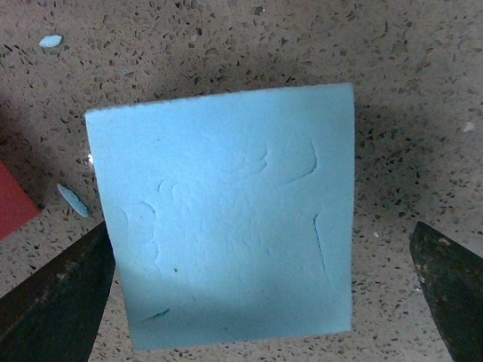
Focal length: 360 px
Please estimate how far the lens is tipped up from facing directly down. ~14 deg.
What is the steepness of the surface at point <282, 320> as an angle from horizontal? ~1 deg.
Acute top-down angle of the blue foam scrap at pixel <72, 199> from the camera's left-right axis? ~50 deg.
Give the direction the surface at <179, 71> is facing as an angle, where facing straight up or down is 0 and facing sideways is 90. ~0 deg.
